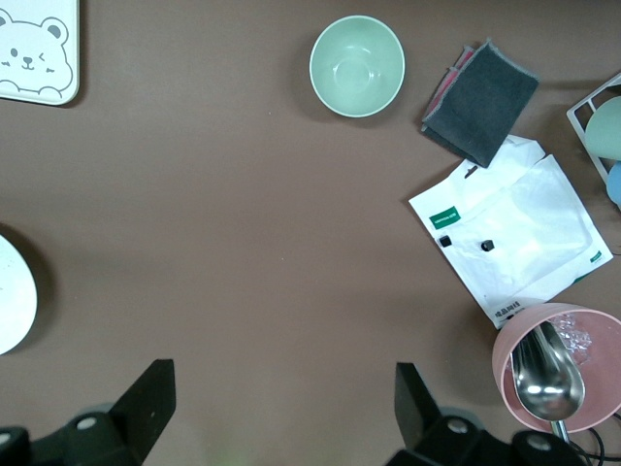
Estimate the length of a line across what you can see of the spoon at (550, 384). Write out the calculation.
True size ≈ 9.6 cm
Edge pixels: (522, 402), (577, 369)
Size in the image = √((577 - 522)² + (402 - 369)²) = 64 px
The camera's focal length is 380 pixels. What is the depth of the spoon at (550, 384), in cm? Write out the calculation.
Distance from the camera = focal length · true size / size in the image = 380 · 9.6 / 64 = 57.0 cm
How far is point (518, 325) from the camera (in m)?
0.547
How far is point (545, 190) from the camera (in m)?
0.553
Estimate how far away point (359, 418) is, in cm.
63.9
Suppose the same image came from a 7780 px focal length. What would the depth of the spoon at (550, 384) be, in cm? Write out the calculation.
Distance from the camera = focal length · true size / size in the image = 7780 · 9.6 / 64 = 1167.0 cm
